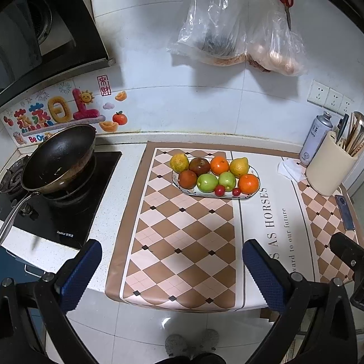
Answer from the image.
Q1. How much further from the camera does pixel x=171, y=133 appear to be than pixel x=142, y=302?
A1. That's about 32.3 centimeters.

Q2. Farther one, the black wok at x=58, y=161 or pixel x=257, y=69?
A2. It's the black wok at x=58, y=161.

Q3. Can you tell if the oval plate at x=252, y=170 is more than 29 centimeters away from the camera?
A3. yes

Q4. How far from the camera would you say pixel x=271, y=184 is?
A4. Roughly 53.0 centimeters from the viewpoint.

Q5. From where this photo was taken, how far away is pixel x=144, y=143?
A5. The camera is 67.7 centimeters from pixel x=144, y=143.

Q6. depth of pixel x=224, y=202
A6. Depth: 48.8 centimeters.

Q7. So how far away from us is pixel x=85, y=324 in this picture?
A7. I'd say 73.5 centimeters.

